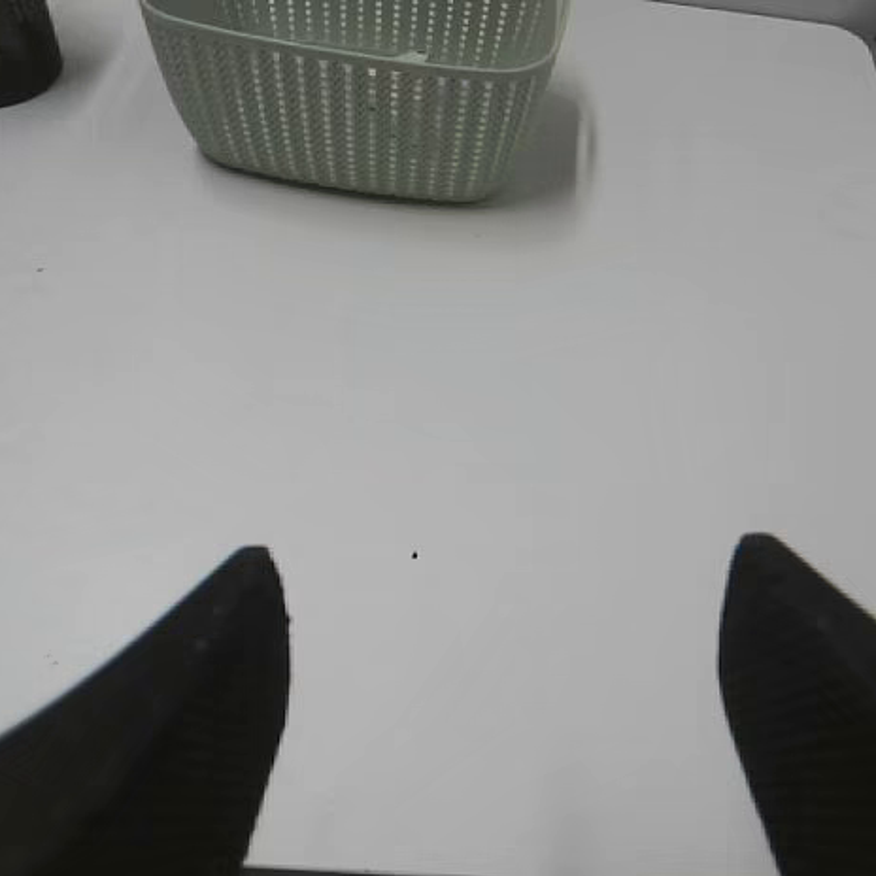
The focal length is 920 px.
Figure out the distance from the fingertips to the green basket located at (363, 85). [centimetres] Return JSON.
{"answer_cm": 36.5}
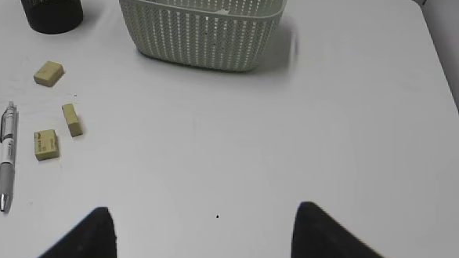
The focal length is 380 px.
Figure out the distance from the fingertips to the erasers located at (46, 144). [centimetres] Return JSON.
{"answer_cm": 33.4}
